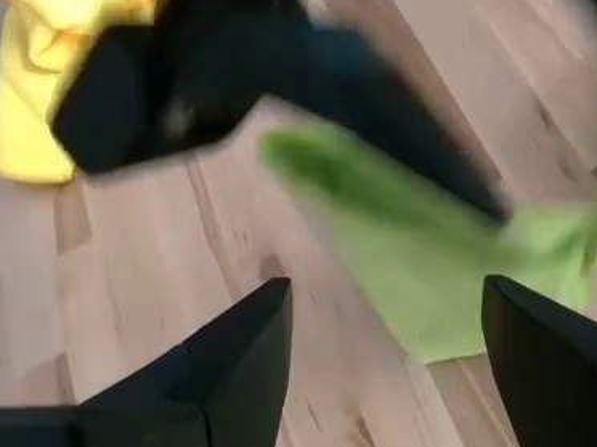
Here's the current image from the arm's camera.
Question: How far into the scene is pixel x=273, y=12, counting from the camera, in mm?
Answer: 133

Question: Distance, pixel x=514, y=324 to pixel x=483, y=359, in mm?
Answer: 205

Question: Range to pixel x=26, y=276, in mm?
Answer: 399

